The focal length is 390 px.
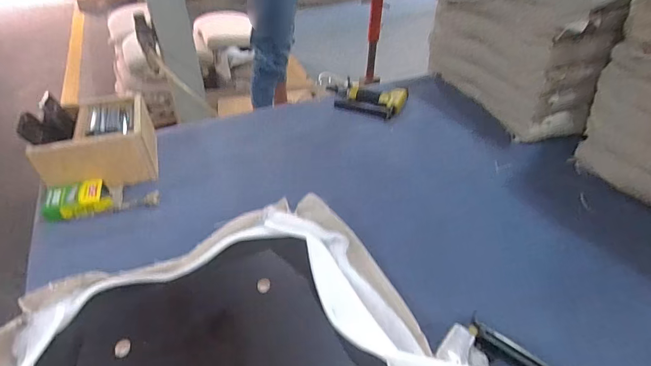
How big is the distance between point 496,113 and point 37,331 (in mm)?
1146

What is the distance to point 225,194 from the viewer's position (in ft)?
2.94

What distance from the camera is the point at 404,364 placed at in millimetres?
554

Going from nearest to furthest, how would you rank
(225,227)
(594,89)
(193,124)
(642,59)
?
1. (225,227)
2. (642,59)
3. (594,89)
4. (193,124)

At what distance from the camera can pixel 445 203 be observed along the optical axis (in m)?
0.91

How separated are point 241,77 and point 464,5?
154.0cm

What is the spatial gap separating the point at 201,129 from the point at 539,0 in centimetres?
88.5

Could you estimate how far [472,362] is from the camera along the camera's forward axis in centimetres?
57.6

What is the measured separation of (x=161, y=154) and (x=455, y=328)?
2.537 feet

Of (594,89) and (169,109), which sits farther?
(169,109)

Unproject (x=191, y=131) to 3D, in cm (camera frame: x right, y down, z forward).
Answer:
(-36.2, -13.9, 105.1)

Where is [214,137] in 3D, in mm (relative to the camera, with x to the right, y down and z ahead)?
(-299, -124, 1043)

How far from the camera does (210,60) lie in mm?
2442

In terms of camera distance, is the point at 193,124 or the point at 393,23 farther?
the point at 393,23

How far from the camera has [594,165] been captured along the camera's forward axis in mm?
948

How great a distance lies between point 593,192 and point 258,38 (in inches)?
46.62

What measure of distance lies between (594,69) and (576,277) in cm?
51.3

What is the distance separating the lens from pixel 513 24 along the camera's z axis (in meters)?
0.97

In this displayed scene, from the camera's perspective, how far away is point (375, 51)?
189.7 cm

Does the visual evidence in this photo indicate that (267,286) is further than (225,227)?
No

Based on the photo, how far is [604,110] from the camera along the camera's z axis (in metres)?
0.91

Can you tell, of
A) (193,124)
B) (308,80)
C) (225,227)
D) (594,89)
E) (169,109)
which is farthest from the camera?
(308,80)

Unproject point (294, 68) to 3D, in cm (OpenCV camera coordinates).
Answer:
(-20.8, -77.8, 263.5)
